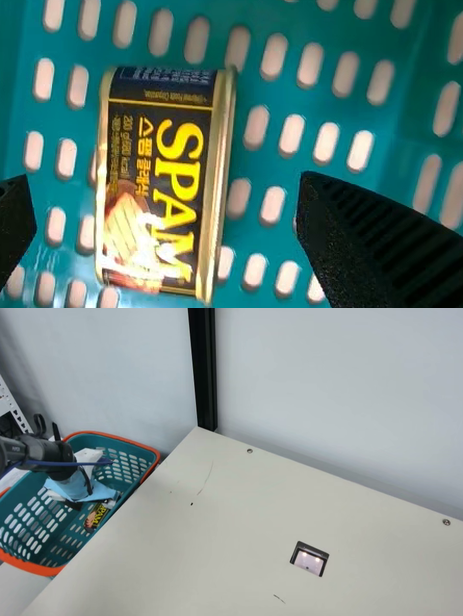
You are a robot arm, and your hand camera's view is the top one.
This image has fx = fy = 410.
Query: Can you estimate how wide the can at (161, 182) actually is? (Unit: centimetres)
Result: About 5.1 centimetres
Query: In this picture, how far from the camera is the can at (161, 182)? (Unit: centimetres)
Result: About 16.0 centimetres
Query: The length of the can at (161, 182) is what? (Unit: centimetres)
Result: About 9.3 centimetres
